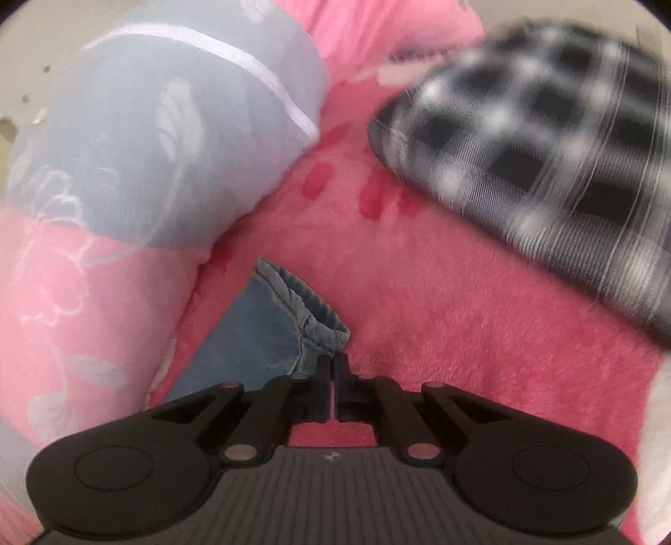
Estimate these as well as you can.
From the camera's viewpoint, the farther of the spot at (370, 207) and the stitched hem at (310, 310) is the spot at (370, 207).
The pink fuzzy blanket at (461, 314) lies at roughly 0.15 metres from the camera.
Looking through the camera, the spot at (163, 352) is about 0.25 metres away.
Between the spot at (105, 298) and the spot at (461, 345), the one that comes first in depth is the spot at (461, 345).
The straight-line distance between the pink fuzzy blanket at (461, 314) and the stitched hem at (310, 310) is 0.09 metres.
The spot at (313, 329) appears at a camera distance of 0.18 metres.
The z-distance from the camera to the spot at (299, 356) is 0.18 metres.
